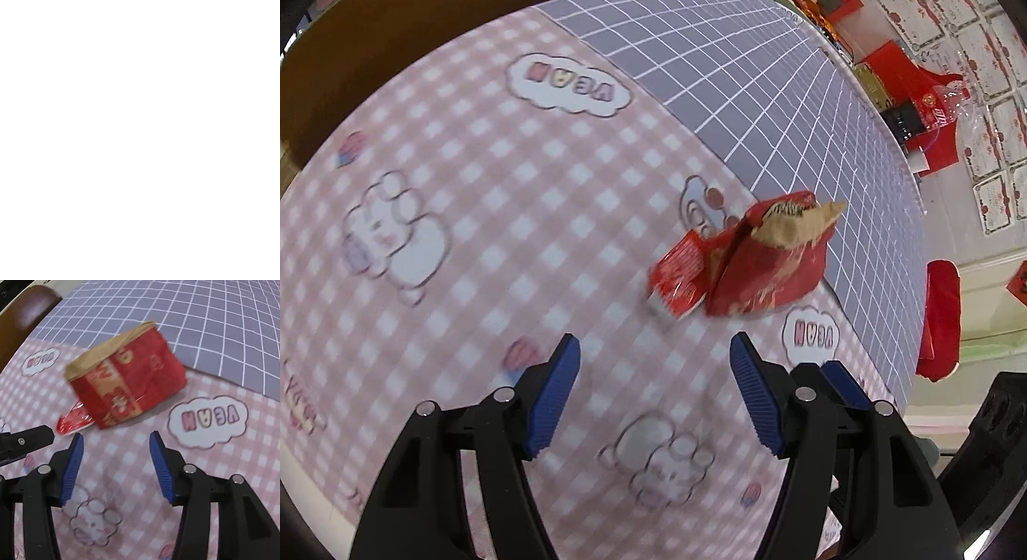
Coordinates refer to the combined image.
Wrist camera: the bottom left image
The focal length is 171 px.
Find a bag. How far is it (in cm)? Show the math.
Location: (130, 375)
Edges: (82, 402), (169, 348)
Size in the image = √((169 - 82)² + (402 - 348)²) = 102 px
Real size ≈ 11.6 cm
Distance from the camera = focal length × real size / size in the image = 171 × 11.6 / 102 = 19.4 cm
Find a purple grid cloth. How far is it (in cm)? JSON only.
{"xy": [224, 300], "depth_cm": 23.9}
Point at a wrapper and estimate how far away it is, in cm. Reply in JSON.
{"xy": [74, 420], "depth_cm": 21.2}
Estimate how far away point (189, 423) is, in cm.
17.1
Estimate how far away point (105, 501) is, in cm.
15.7
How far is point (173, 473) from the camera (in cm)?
7.8
